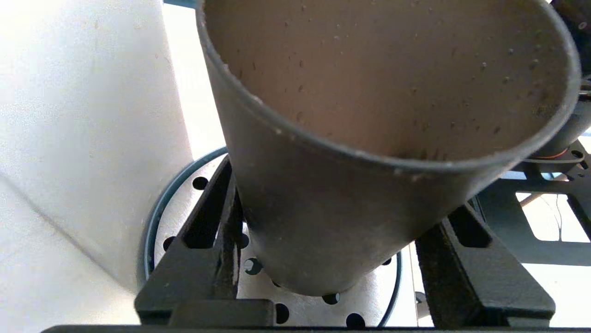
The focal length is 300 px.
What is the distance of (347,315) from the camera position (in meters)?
0.130

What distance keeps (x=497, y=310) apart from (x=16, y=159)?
106 mm

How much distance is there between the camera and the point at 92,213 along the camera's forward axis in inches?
3.42

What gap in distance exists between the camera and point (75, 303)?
0.297 ft

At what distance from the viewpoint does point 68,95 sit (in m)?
0.071

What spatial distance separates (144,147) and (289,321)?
0.092 metres

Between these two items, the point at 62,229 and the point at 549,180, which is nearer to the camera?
the point at 62,229

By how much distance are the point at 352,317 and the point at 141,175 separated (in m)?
0.106

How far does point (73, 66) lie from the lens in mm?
71

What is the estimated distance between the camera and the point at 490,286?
0.235ft

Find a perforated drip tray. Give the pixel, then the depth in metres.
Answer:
(295, 315), 0.127 metres

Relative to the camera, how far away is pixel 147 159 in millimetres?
120

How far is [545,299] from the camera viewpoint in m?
0.069

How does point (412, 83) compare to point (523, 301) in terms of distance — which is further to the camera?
point (412, 83)

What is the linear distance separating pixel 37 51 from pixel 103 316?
0.300 ft

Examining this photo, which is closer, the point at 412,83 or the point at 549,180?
the point at 412,83

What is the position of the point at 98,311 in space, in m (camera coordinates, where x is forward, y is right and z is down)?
(0.103, -0.068, 0.049)

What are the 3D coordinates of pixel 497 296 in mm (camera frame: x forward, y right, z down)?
(69, 47, 30)
